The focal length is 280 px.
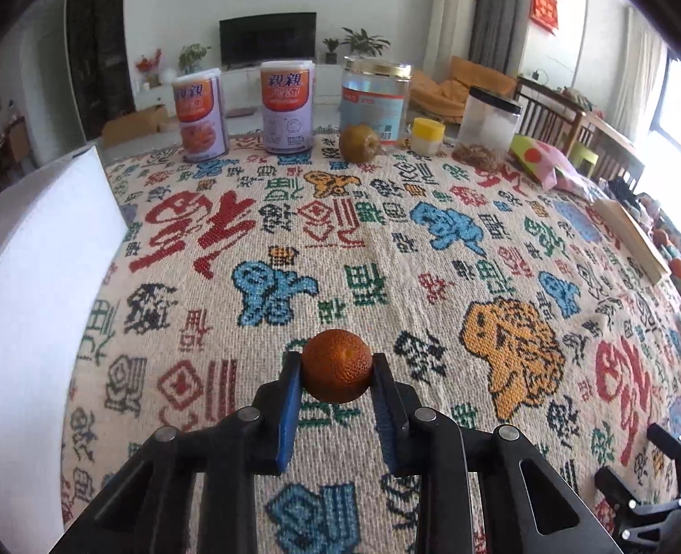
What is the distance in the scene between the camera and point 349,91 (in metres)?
0.29

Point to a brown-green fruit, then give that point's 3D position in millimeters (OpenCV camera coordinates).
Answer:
(359,143), at (23, -152, 295)

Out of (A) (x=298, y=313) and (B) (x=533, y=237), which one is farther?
(B) (x=533, y=237)

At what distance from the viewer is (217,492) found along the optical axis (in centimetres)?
4.2

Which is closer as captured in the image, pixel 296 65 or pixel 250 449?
pixel 250 449

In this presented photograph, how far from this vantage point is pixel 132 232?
0.718 feet

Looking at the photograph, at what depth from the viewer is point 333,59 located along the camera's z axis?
2.01 metres

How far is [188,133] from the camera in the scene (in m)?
0.28

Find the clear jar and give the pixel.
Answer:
(374, 101)

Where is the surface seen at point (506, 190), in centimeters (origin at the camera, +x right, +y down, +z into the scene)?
(22.7, -12.0, 32.4)

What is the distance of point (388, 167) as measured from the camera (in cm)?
31.6

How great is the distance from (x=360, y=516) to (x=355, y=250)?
181 millimetres

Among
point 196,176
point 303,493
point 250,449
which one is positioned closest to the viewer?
point 250,449

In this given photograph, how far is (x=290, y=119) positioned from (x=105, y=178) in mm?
213

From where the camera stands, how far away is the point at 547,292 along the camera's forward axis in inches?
8.08

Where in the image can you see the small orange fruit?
[337,372]

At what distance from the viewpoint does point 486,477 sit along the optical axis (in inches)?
2.10

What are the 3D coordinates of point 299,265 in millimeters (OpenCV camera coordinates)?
(-30, -9, 204)

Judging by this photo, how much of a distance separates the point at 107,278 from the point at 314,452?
0.22 metres

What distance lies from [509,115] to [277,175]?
32.8 centimetres
